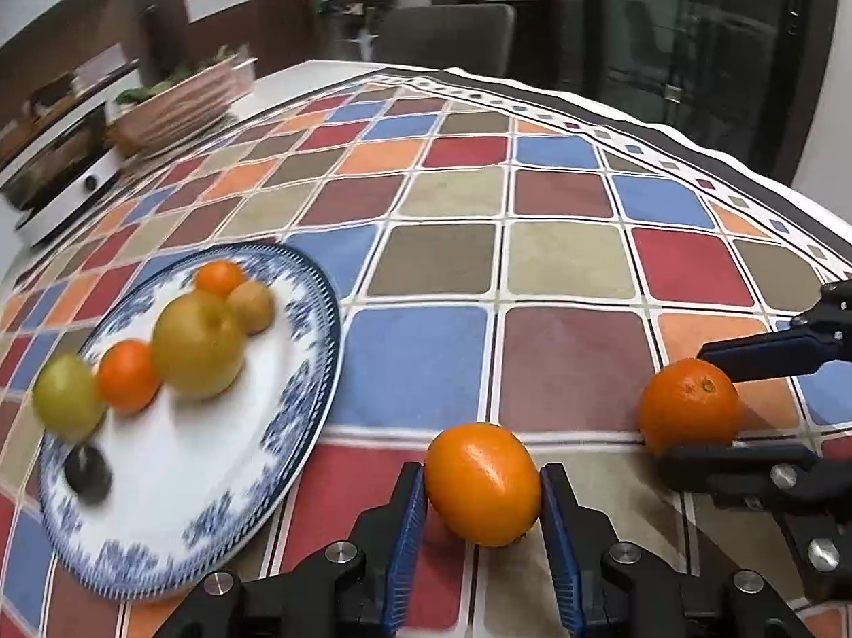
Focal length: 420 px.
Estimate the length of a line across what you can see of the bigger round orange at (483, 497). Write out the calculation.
Physical size ≈ 3.5 cm
Opposite edges: (476, 423), (488, 545)
Size in pixels = √((488 - 476)² + (545 - 423)²) = 123 px
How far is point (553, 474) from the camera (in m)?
0.112
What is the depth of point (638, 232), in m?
0.237
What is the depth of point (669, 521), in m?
0.133
